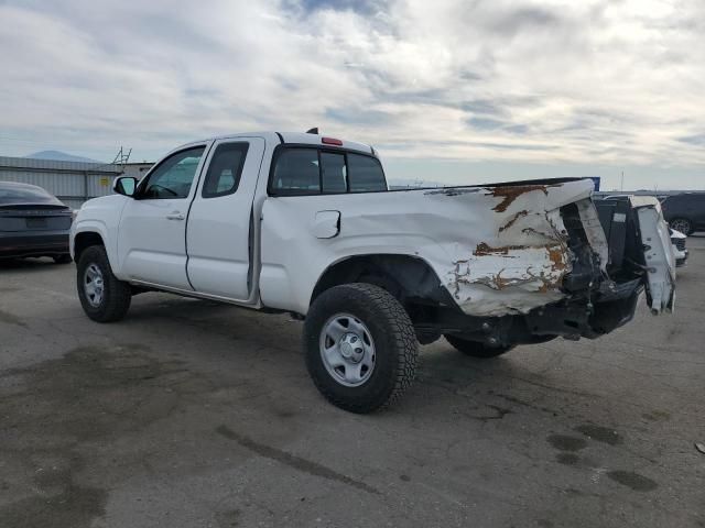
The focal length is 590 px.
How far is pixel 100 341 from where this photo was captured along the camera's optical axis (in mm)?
5707

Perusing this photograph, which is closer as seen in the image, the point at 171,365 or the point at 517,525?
the point at 517,525

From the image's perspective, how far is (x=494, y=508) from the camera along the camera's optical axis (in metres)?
2.87

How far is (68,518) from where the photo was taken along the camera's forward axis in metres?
2.70

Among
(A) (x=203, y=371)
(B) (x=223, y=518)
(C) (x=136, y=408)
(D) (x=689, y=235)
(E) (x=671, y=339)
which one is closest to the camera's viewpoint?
(B) (x=223, y=518)

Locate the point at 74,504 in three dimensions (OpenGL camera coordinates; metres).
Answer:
(-1.33, -1.15, -2.82)

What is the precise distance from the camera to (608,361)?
18.0 feet

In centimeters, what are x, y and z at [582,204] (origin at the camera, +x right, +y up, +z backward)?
(139, 36, -357)

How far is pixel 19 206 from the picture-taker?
988 cm

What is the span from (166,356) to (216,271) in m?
1.00

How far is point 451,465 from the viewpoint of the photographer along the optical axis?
3.31 meters

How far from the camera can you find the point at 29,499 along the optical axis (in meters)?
2.85

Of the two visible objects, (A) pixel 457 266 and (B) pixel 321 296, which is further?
(B) pixel 321 296

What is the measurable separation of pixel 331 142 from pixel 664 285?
2.98m

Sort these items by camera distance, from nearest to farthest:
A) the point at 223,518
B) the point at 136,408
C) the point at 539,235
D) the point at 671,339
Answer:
the point at 223,518, the point at 539,235, the point at 136,408, the point at 671,339

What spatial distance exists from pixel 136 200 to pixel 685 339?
5.98 metres

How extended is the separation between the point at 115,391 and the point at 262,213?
1.71 m

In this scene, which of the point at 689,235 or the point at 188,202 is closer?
the point at 188,202

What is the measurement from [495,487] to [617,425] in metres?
1.38

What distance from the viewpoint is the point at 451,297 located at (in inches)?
140

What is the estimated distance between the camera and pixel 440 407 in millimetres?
4219

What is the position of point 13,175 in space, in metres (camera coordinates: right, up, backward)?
(-14.53, 3.80, -25.28)

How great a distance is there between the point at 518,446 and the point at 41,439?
2.87 m
